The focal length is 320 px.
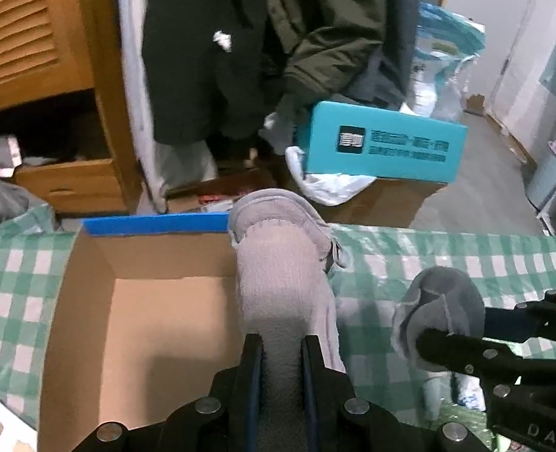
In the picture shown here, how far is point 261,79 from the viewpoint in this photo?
54.9 centimetres

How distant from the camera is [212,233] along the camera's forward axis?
1.046 ft

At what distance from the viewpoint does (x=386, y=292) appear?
0.383 m

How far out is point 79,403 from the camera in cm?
22.6

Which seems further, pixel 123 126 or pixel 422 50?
pixel 123 126

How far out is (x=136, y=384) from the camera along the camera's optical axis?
0.942 ft

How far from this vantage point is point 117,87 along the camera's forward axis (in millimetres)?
639

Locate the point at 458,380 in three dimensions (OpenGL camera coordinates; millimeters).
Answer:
(218, -179, -310)

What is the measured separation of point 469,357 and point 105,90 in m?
0.768

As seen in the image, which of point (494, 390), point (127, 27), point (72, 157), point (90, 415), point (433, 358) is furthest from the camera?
point (72, 157)

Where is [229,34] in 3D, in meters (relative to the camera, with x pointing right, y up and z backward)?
(-0.084, 0.341, -0.496)

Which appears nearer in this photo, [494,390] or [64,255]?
[494,390]

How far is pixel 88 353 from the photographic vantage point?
26.6cm

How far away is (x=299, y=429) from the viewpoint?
0.314 ft

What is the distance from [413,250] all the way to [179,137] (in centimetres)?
43.9

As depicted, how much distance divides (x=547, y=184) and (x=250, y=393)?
1566mm

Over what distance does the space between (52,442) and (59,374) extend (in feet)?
0.203

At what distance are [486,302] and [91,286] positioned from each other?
523mm

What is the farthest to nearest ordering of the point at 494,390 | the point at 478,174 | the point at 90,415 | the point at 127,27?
the point at 478,174 > the point at 127,27 > the point at 90,415 > the point at 494,390

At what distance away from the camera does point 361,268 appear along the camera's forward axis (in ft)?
1.278

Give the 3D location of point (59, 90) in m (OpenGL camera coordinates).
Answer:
(-0.473, 0.312, -0.542)

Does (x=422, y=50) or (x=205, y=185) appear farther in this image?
(x=205, y=185)

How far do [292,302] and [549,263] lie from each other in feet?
1.952
